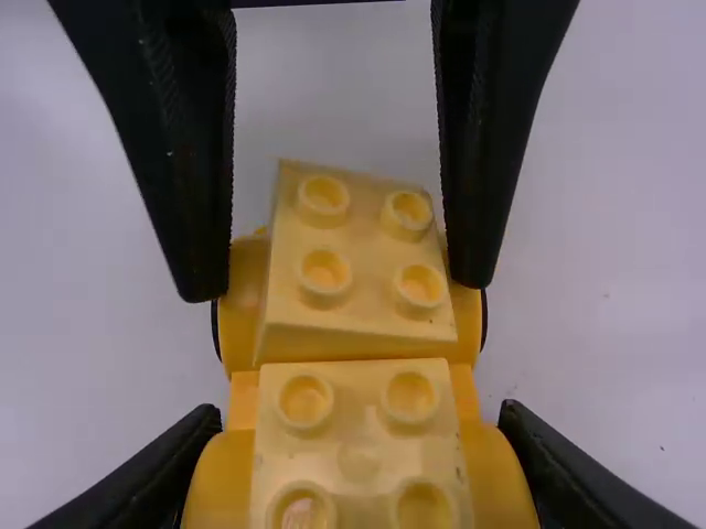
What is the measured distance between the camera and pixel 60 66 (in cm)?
19.9

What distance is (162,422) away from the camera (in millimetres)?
107

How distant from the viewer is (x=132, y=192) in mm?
153

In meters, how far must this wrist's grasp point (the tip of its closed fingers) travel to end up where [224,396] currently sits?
0.037

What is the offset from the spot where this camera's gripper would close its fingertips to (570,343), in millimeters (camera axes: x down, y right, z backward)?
(-14, 59, -24)

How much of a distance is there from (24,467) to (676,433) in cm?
15.7

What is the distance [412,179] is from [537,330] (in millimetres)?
68

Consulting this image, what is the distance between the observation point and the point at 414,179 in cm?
15.5

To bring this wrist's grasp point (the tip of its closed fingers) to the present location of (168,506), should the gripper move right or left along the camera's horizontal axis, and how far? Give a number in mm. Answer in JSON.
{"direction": "left", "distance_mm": 31}

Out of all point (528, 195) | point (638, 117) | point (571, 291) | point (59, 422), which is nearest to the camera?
point (59, 422)

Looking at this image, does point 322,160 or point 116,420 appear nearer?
point 116,420

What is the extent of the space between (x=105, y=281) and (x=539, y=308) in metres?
0.130

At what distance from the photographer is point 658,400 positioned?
0.360 ft

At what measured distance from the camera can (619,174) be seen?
0.516 ft

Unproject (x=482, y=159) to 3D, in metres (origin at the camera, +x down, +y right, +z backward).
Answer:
(-0.018, 0.021, -0.069)

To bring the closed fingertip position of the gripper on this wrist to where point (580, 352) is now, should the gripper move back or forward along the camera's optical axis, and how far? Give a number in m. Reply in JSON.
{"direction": "forward", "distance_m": 0.022}

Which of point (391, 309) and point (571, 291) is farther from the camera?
point (571, 291)

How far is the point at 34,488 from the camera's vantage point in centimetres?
9.8

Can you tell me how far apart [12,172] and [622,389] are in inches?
8.38

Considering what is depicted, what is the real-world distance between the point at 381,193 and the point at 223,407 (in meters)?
0.067

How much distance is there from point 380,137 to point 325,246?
10.6cm

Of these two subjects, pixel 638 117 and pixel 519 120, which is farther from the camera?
pixel 638 117

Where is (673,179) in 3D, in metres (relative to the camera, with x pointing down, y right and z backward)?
(-0.033, 0.116, -0.156)

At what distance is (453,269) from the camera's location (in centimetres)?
8.3

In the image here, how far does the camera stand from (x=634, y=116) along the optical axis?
0.580 feet

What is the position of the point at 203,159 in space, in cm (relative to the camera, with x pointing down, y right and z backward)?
(-2.1, -2.8, -8.0)

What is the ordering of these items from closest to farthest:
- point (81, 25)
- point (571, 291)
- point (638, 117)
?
point (81, 25), point (571, 291), point (638, 117)
